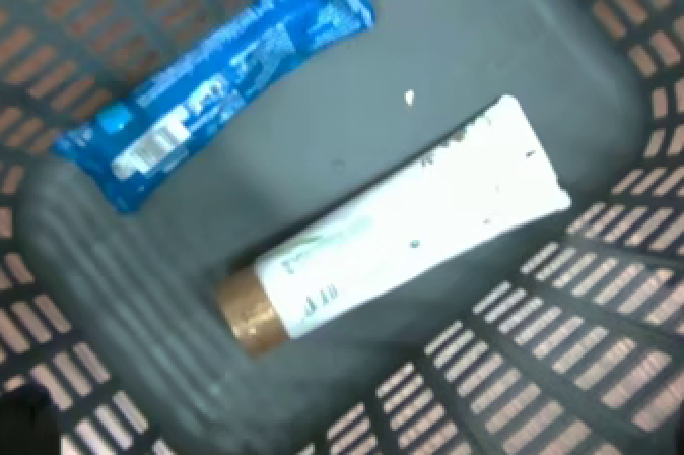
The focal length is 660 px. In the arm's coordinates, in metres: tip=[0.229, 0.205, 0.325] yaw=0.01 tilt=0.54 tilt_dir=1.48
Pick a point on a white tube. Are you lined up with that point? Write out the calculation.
White tube: at (404, 218)
Going straight down, the gripper lands at: (325, 288)
Offset right in the image ~ 0.044 m
Offset up in the image ~ 0.040 m
Image right, in the arm's axes = (cos(yaw), sin(yaw)) = (cos(0.01), sin(0.01)) = (1.000, 0.010)
Image up, in the arm's axes = (-sin(yaw), cos(yaw)) = (-0.010, 1.000)
Move = offset right * image right + offset up * image up = 0.044 * (1.000, 0.010) + 0.040 * (-0.010, 1.000) = (0.044, 0.040) m
New position = tip + move = (0.229, 0.205) + (0.044, 0.040) = (0.273, 0.245) m
Distance to move = sqrt(0.044**2 + 0.040**2) = 0.059 m
Lined up (within 0.02 m)? 0.059 >= 0.02, so no
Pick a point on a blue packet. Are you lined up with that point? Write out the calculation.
Blue packet: at (214, 78)
Going straight down, the gripper lands at: (325, 288)
Offset right in the image ~ -0.065 m
Offset up in the image ~ 0.117 m
Image right, in the arm's axes = (cos(yaw), sin(yaw)) = (cos(0.01), sin(0.01)) = (1.000, 0.010)
Image up, in the arm's axes = (-sin(yaw), cos(yaw)) = (-0.010, 1.000)
Move = offset right * image right + offset up * image up = -0.065 * (1.000, 0.010) + 0.117 * (-0.010, 1.000) = (-0.066, 0.116) m
New position = tip + move = (0.229, 0.205) + (-0.066, 0.116) = (0.163, 0.321) m
Distance to move = sqrt((-0.066)**2 + 0.116**2) = 0.133 m
Lined up (within 0.02 m)? 0.133 >= 0.02, so no
